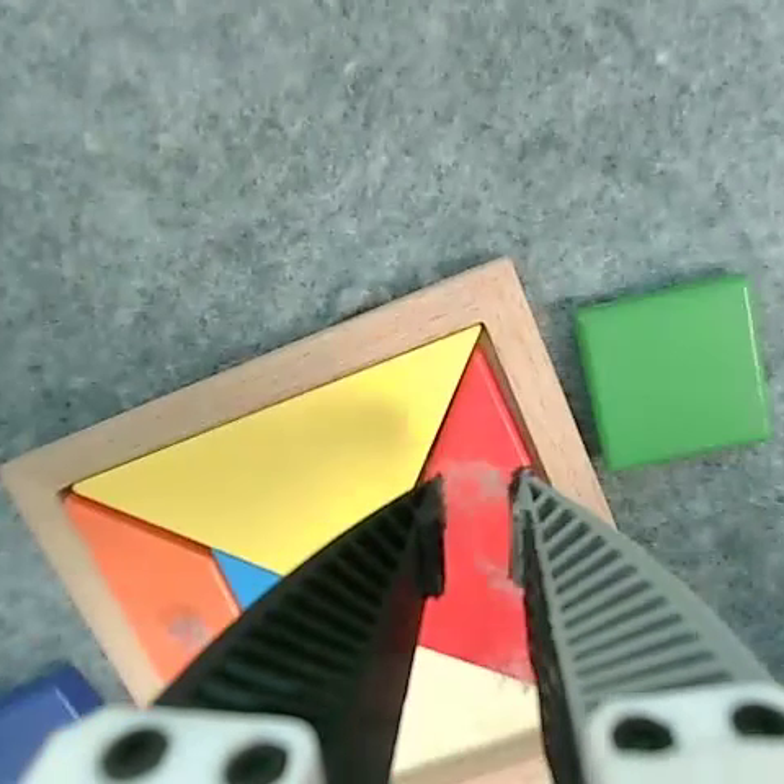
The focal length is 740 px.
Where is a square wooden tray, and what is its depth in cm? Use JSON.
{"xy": [530, 353], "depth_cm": 15.3}
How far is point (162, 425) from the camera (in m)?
0.159
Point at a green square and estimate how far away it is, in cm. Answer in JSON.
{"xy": [672, 369], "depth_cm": 15.2}
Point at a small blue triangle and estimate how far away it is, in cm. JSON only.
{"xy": [245, 575], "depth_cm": 16.6}
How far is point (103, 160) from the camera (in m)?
0.155
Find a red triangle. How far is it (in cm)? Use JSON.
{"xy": [482, 572], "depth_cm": 16.1}
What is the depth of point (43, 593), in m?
0.181
